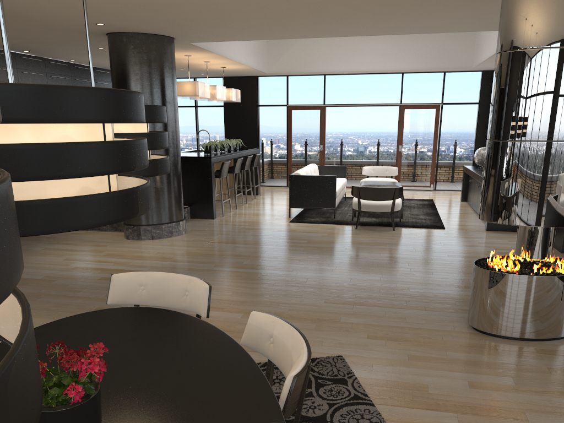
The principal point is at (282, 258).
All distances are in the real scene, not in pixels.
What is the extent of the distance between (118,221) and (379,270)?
15.5ft

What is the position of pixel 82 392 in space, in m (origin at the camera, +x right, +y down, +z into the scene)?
(-0.49, 0.33, 1.19)

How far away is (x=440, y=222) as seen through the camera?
317 inches

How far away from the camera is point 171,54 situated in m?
6.62

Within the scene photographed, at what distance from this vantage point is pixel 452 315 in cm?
421

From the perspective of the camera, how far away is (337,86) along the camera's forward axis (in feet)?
38.7

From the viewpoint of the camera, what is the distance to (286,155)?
492 inches

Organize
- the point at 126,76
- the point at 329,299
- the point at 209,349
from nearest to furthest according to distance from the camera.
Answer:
the point at 209,349 < the point at 329,299 < the point at 126,76

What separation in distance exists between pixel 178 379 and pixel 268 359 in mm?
580

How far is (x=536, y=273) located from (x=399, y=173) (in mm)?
8656

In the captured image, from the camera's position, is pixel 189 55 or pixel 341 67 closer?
pixel 189 55

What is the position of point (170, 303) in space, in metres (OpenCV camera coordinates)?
(-0.62, 0.25, 2.70)

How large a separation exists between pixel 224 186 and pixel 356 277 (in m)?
6.04

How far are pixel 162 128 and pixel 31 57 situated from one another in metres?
3.43

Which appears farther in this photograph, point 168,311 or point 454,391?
point 454,391

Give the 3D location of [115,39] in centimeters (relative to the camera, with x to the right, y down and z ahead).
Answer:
(-214, -281, 626)

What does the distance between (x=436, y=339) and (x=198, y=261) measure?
10.2ft

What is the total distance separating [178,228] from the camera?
7194 millimetres

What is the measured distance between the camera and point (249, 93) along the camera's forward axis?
1218 centimetres

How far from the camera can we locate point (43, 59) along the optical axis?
8.53 m

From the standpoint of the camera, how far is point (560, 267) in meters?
3.64

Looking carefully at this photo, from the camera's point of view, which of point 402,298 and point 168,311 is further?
point 402,298

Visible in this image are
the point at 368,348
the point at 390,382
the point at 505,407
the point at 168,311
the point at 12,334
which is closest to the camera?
the point at 12,334
